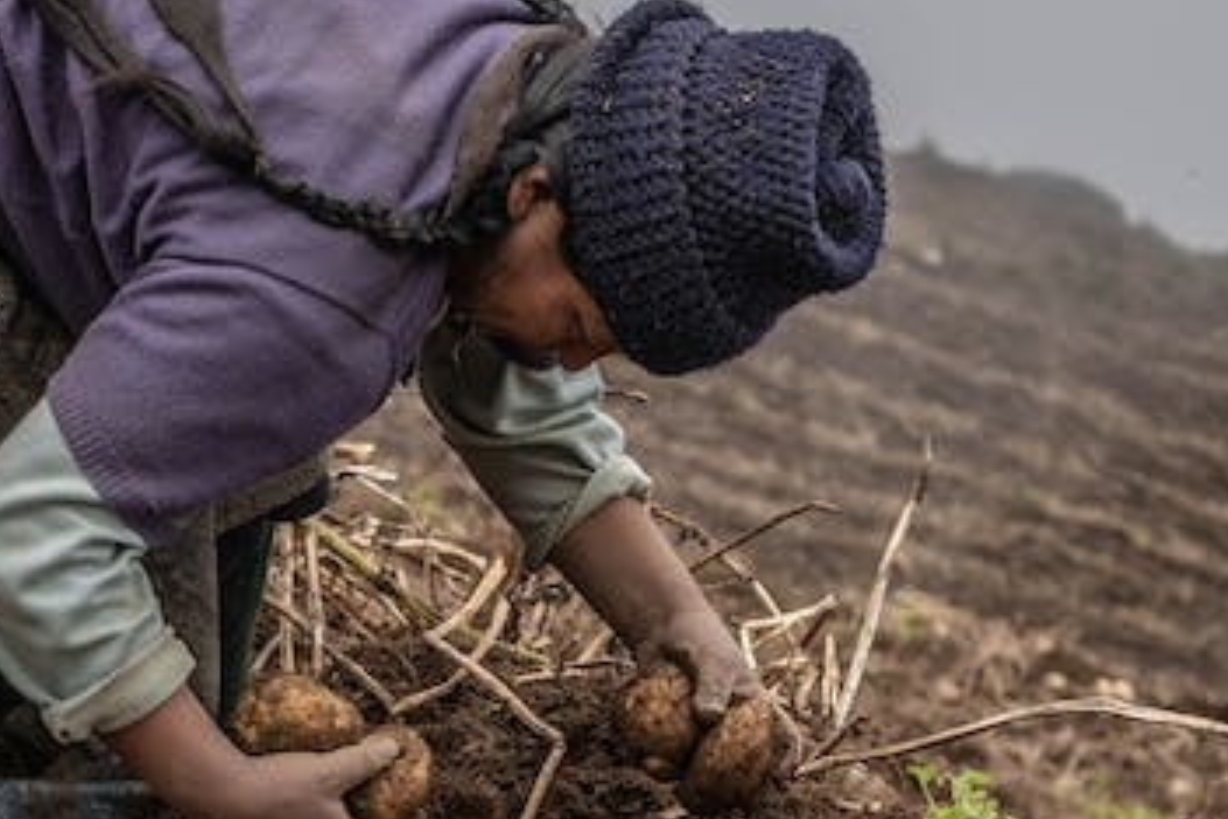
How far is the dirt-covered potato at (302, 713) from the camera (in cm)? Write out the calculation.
Edges: (233, 729), (373, 726)
Real span ≈ 14.7 cm
Span in the image = √((373 − 233)² + (729 − 726)²) = 140 px
Focal length ≈ 2560 px
Depth = focal length × real span ÷ span in the image = 2560 × 14.7 ÷ 140 = 268.8 cm
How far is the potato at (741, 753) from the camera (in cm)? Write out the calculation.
Edges: (767, 694), (706, 813)
Real span ≈ 14.5 cm
Span in the image = √((767 − 706)² + (813 − 694)²) = 134 px
Depth = focal length × real span ÷ span in the image = 2560 × 14.5 ÷ 134 = 277.0 cm
